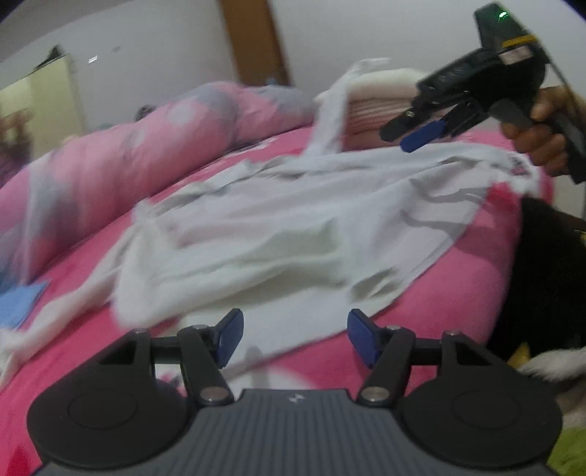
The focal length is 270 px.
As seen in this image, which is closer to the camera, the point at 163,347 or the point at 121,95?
the point at 163,347

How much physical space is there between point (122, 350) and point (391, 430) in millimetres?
87

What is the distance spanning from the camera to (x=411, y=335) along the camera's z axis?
0.09 m

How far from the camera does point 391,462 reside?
0.04 meters

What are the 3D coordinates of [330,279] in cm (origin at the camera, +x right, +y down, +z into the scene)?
(2.5, 2.0, 19.6)

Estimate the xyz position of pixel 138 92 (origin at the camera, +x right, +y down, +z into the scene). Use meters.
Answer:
(-0.427, -0.436, 0.565)

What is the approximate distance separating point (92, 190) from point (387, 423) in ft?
1.59

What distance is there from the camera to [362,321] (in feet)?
0.39

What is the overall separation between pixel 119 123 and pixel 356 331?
0.67 metres

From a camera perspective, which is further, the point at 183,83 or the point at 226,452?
the point at 183,83

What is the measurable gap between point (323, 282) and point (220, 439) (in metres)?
0.16

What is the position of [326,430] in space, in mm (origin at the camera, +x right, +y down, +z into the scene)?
(7, 38, 49)

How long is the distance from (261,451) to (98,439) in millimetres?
36

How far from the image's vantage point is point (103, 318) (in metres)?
0.19

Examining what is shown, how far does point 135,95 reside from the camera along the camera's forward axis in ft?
1.81

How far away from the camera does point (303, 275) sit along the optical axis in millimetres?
196

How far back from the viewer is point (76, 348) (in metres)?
0.16

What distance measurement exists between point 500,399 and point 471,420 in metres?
0.01

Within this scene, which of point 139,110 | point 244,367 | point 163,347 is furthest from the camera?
point 139,110

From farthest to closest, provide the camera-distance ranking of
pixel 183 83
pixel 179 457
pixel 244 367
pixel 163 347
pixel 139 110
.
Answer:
pixel 183 83, pixel 139 110, pixel 244 367, pixel 163 347, pixel 179 457

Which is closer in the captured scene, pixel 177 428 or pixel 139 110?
pixel 177 428

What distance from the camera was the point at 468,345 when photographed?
80mm

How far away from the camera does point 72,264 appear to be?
0.903ft
